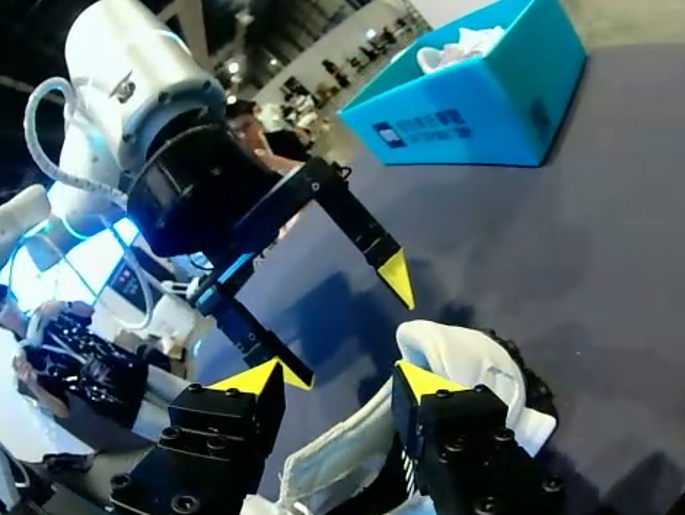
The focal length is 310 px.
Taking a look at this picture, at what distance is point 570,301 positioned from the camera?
187 millimetres

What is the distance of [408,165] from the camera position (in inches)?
20.77

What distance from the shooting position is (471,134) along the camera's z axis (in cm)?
33.3

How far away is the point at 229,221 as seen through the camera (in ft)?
0.556

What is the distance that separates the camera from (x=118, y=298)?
3616mm

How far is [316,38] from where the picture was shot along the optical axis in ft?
19.125

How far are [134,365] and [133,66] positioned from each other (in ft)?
4.870

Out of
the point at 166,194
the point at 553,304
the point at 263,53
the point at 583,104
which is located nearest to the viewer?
the point at 166,194

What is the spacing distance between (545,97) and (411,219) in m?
0.248

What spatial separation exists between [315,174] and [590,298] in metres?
0.218

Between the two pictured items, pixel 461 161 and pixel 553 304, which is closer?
pixel 553 304

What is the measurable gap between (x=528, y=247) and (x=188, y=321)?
4.499 meters

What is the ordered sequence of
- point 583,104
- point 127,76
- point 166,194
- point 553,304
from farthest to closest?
point 583,104, point 553,304, point 127,76, point 166,194

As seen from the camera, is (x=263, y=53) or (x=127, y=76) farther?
(x=263, y=53)

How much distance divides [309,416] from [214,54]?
7.825 m

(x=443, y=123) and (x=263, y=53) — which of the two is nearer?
(x=443, y=123)

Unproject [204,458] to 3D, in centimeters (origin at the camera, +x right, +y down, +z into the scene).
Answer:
(-3.5, 5.2, 6.1)

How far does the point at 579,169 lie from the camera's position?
239 mm

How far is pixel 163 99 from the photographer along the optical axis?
0.147m

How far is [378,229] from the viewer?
0.184 meters

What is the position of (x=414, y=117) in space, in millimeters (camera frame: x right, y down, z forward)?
(101, -194, 389)

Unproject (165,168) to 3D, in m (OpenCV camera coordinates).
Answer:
(-0.074, -0.037, 0.109)

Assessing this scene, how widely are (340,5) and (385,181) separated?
732.6 centimetres
